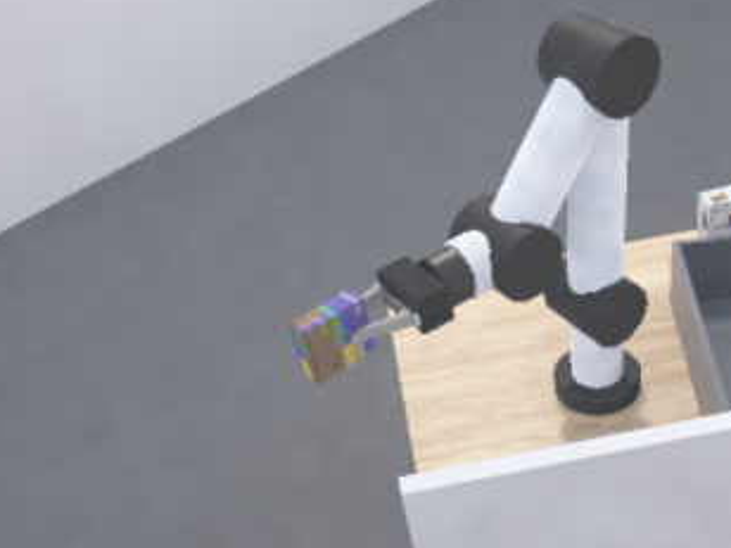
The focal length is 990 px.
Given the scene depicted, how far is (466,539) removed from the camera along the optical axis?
92.0 cm

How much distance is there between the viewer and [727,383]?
1410mm

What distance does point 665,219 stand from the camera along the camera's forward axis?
2839 mm

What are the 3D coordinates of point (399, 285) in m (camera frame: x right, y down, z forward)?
(0.040, 0.014, 1.153)

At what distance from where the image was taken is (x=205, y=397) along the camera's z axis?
2.556 metres

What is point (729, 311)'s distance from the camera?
1.533m

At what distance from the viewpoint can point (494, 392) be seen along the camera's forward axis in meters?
1.483

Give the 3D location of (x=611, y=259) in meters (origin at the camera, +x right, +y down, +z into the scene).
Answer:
(0.319, -0.019, 1.276)

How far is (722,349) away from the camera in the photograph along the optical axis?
1467 mm

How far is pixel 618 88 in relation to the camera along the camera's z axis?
1.119 meters

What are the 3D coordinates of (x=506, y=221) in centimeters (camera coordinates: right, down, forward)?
(16.8, -6.2, 117.9)

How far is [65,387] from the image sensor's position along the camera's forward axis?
2.682m
